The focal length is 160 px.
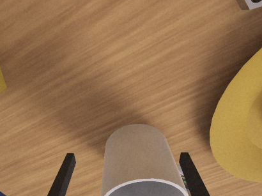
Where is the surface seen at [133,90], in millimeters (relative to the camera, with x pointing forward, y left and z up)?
(174, -3, 8)

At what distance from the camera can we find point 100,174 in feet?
0.74

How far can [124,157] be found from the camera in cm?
14.8

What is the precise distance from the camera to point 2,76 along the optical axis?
15.6cm

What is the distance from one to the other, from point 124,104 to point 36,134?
0.11 m

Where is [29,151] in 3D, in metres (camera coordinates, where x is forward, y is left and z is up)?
(0.200, 0.130, -0.069)

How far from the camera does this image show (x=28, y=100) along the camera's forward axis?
0.557ft

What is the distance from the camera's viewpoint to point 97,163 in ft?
0.71

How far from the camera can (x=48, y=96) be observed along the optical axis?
170mm

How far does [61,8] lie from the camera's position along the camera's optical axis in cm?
13.8

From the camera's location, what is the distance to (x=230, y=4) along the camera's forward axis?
14.7 cm

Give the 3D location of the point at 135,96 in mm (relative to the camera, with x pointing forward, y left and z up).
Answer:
(177, -4, 1)

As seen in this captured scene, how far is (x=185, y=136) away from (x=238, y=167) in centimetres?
8.4

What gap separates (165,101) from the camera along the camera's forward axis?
18.2 centimetres
